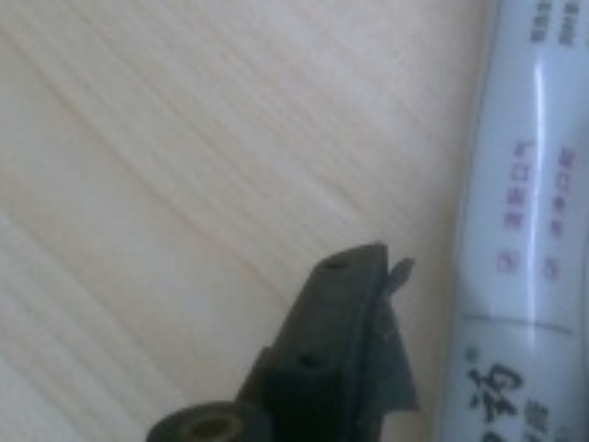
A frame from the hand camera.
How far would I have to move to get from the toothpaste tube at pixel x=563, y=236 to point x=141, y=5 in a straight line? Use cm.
8.8
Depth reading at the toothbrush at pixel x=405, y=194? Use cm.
no toothbrush in this image
